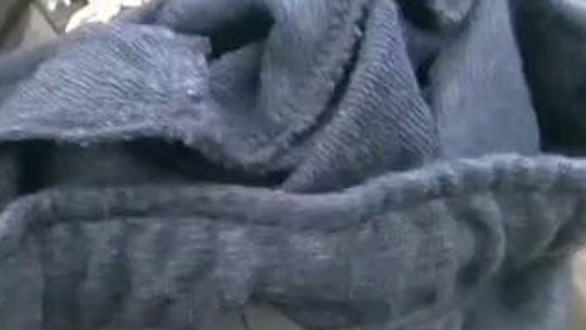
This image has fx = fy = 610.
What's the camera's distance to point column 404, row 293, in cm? 11.4
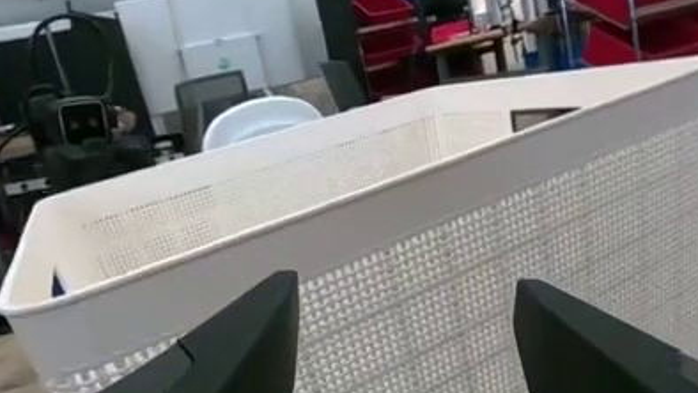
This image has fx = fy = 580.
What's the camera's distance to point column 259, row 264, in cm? 19.9
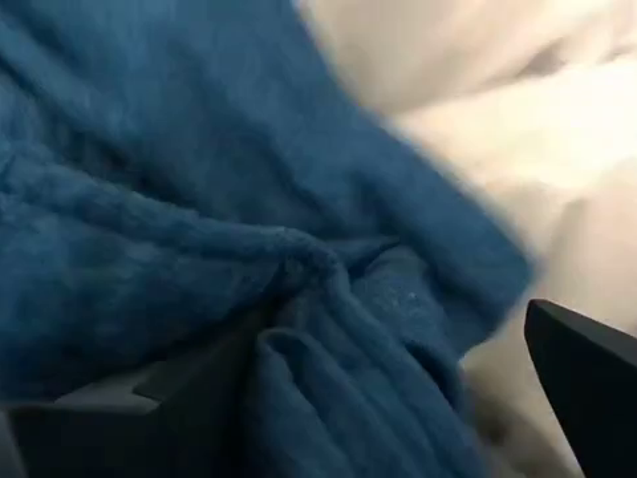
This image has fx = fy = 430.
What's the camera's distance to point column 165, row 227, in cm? 8.5
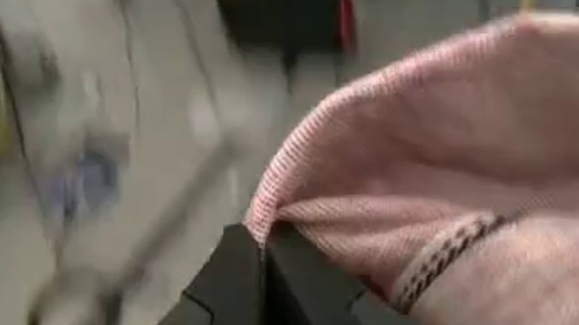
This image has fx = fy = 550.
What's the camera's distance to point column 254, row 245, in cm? 9.3
